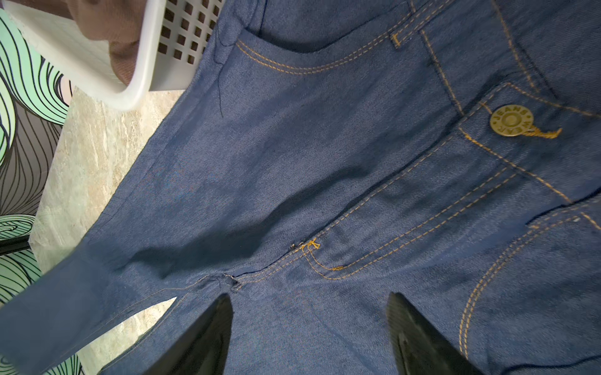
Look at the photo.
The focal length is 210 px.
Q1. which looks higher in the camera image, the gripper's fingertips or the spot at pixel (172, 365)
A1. the gripper's fingertips

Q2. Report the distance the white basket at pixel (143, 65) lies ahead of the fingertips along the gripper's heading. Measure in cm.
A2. 10.2

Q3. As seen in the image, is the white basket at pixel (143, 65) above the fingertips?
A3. yes

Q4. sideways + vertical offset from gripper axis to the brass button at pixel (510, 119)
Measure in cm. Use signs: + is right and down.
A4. 13.4, -6.2

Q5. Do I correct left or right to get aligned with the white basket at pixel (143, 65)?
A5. left

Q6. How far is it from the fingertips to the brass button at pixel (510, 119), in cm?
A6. 16.9

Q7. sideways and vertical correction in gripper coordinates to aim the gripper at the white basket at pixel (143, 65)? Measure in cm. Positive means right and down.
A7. -11.3, -9.3

